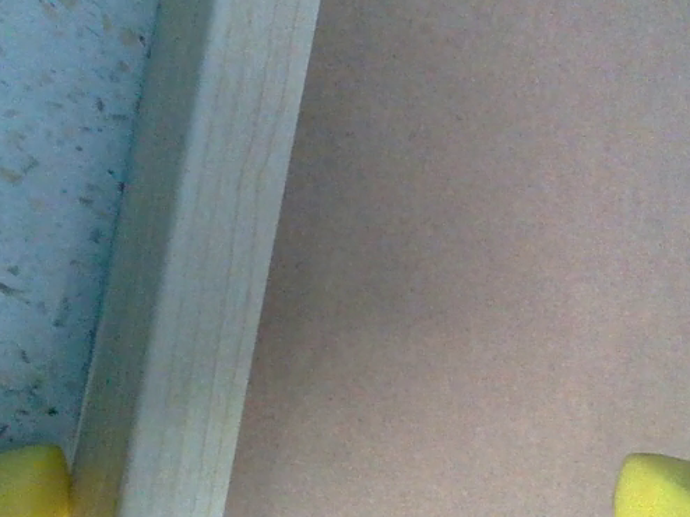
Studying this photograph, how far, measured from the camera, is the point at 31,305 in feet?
0.290

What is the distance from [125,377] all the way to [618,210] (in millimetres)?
188

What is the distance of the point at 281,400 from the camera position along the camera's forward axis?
0.131 m

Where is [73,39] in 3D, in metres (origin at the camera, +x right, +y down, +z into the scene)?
(-0.045, -0.036, 0.090)

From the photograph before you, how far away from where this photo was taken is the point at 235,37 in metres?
0.085

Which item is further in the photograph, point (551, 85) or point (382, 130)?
point (551, 85)

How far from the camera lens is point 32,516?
3.16 inches

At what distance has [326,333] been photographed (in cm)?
13.8

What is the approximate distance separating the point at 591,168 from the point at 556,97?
0.030 meters

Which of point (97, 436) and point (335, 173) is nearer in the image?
point (97, 436)

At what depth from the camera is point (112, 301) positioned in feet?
0.300

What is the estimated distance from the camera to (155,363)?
80 mm

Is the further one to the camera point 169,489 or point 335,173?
point 335,173

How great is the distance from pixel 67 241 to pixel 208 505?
5.0cm

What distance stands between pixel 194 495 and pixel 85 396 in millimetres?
27

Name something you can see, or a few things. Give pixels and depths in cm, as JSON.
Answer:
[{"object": "board", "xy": [517, 227], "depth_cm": 17.7}]

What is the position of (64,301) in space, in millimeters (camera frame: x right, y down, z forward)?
(-48, 7, 92)

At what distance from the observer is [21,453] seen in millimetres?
84
